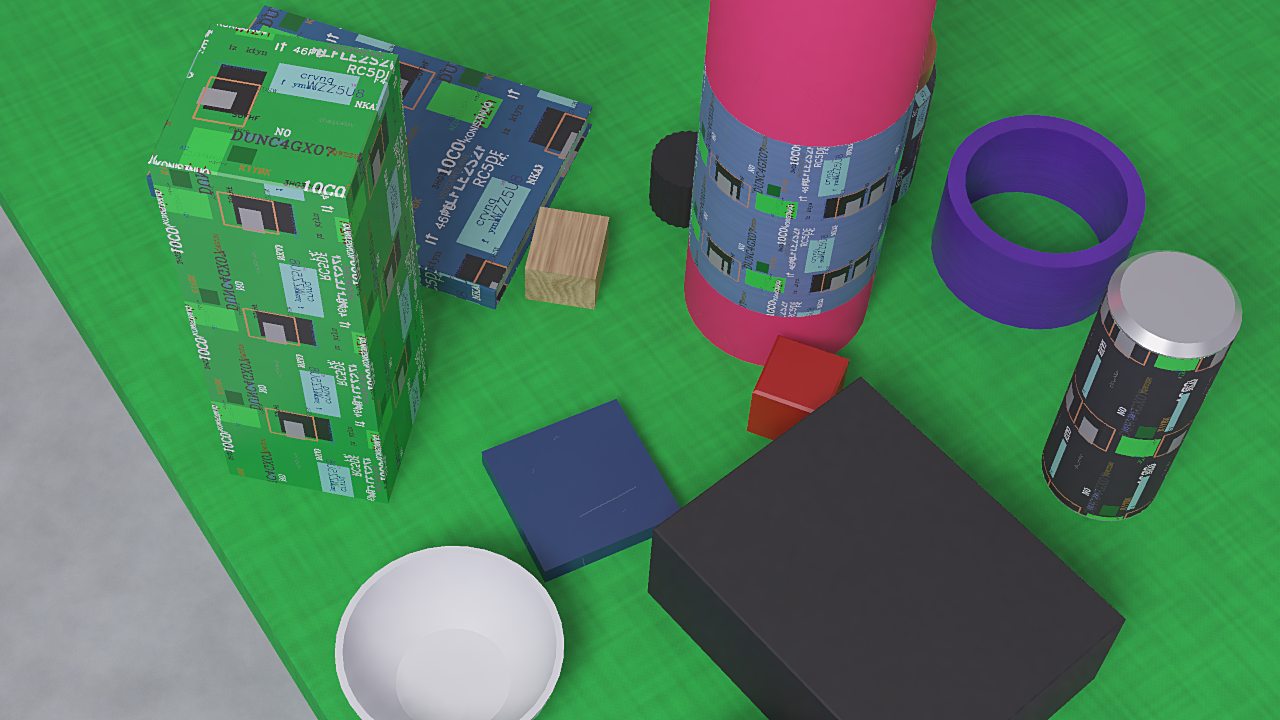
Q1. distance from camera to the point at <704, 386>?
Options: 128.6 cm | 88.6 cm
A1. 88.6 cm

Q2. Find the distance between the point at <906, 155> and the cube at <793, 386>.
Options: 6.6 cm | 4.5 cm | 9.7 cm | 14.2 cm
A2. 14.2 cm

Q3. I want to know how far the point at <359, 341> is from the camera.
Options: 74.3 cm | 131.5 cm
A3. 74.3 cm

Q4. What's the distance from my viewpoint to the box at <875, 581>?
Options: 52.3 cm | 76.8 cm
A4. 76.8 cm

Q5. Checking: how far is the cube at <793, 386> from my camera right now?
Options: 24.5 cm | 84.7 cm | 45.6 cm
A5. 84.7 cm

